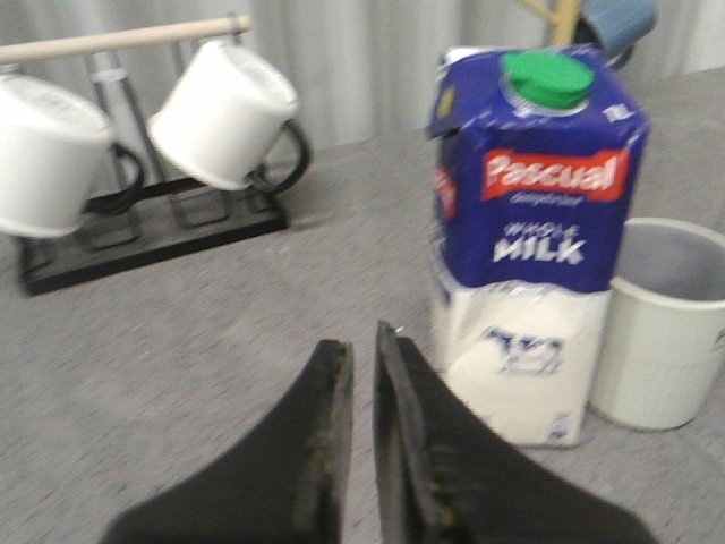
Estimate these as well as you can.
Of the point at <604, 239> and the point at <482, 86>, the point at <482, 86> is higher.
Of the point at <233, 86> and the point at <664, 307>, the point at <664, 307> is lower.
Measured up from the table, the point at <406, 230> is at 0 mm.
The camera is 270 mm above the table.
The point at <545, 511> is 214 mm above the table.
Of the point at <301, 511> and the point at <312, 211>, the point at <301, 511> is higher.
